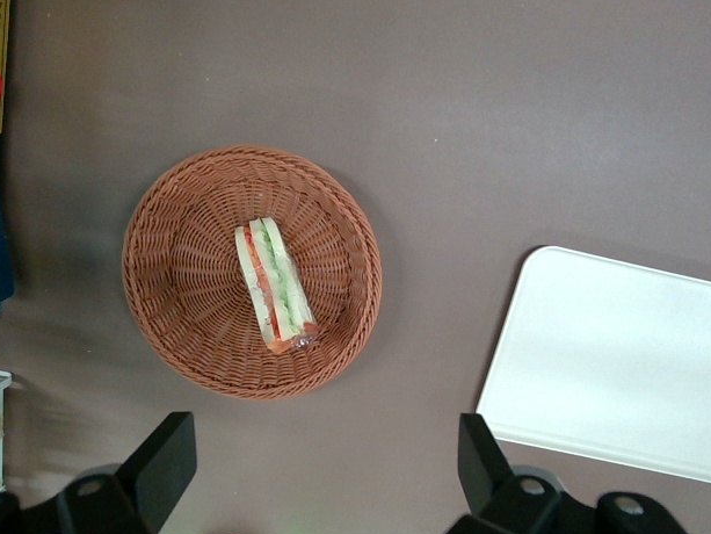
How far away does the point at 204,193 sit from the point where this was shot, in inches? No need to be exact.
21
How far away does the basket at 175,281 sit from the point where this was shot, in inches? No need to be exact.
22
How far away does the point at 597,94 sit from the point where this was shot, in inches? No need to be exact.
20
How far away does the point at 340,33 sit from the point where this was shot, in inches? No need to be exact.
20
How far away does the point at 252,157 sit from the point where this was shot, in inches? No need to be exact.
19
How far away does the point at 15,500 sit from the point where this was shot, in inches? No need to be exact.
4
